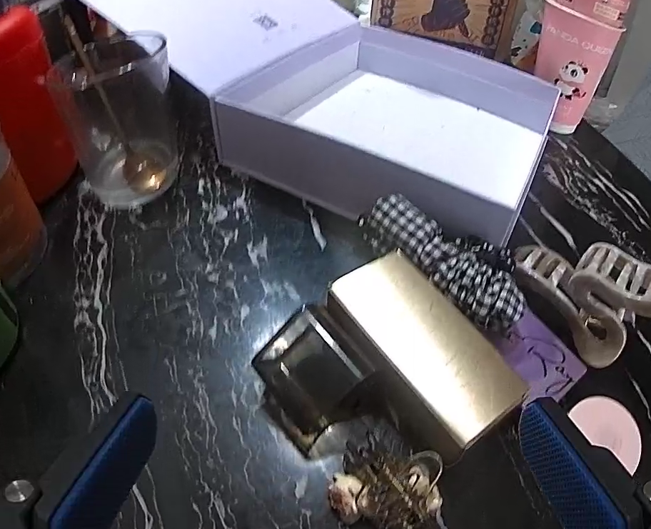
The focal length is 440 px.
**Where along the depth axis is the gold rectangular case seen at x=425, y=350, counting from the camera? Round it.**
About 7 in.

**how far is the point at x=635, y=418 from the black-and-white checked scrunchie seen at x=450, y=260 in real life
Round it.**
About 6 in.

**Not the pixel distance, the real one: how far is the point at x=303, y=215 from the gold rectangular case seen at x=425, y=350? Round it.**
About 6 in.

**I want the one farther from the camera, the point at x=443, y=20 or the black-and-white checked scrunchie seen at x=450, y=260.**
The point at x=443, y=20.

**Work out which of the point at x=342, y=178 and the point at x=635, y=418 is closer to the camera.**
The point at x=635, y=418.

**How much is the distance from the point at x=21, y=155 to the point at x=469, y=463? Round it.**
About 14 in.

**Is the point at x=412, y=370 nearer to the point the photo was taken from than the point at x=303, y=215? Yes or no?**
Yes.

